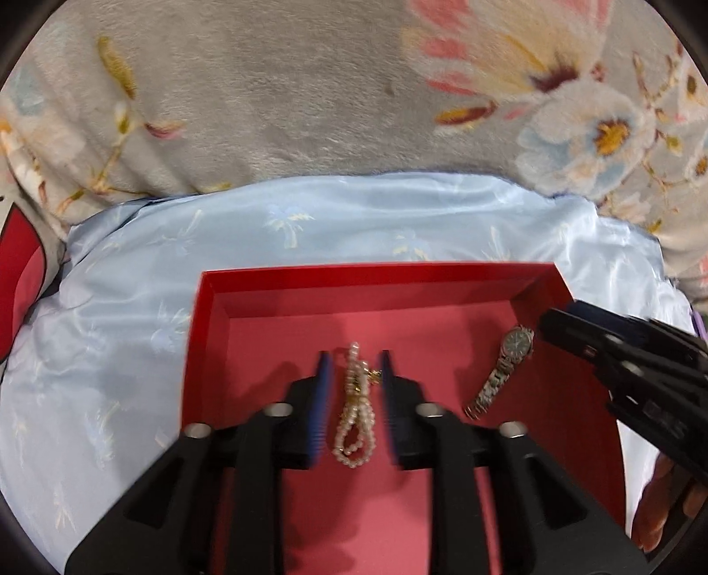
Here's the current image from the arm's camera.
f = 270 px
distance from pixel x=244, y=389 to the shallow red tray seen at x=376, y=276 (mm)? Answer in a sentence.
I get 103 mm.
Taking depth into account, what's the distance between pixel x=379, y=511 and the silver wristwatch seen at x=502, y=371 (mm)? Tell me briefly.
~120 mm
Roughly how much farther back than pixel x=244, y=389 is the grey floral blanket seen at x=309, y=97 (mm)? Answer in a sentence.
The gap is 26 mm.
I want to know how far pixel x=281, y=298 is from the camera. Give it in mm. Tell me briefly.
Maybe 159 mm.
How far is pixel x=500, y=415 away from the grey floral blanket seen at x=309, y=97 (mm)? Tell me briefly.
Around 267 mm.
